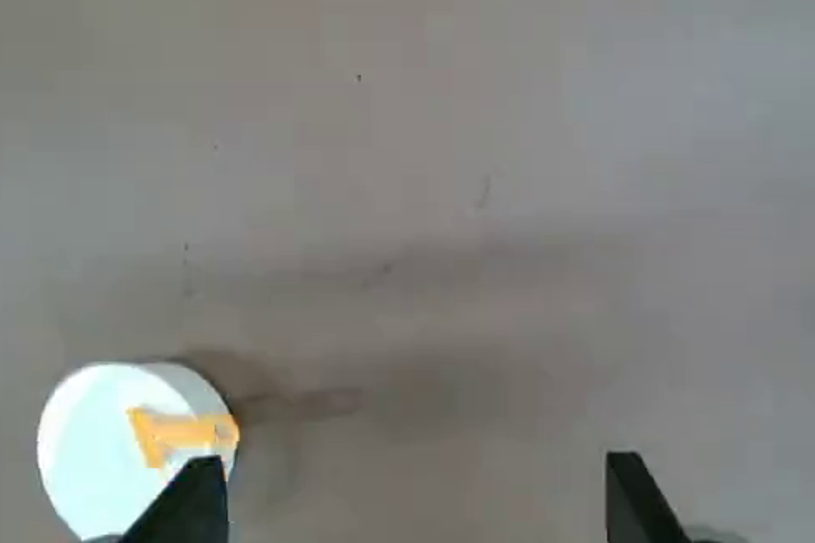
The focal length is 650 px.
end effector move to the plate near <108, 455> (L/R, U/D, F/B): Left: 0.219 m, then down: 0.121 m, then forward: 0.248 m
